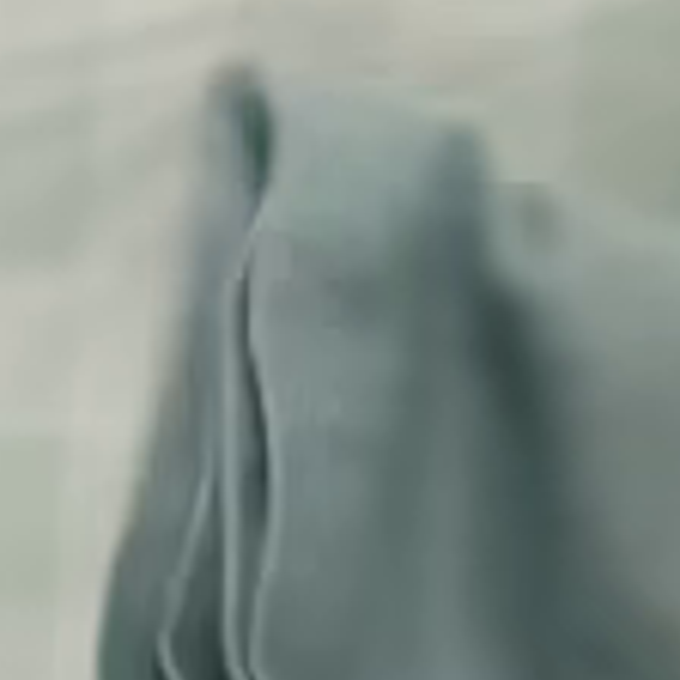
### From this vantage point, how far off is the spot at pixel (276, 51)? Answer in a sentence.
Relative to the camera, the spot at pixel (276, 51) sits at a depth of 285 mm.

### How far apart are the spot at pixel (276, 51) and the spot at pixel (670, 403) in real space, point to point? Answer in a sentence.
The Euclidean distance from the spot at pixel (276, 51) to the spot at pixel (670, 403) measures 110 mm.

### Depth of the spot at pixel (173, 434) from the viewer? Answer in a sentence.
From the lens, the spot at pixel (173, 434) is about 284 mm away.

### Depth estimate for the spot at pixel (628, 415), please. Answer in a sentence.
From the viewpoint of this photo, the spot at pixel (628, 415) is 229 mm away.

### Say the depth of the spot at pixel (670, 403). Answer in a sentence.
The estimated depth of the spot at pixel (670, 403) from the camera is 225 mm.

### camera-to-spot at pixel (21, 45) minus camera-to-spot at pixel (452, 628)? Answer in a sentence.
Depth-wise, the spot at pixel (21, 45) exceeds the spot at pixel (452, 628) by 90 mm.

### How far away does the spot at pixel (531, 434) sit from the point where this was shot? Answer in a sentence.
By my estimate, the spot at pixel (531, 434) is 239 mm from the camera.

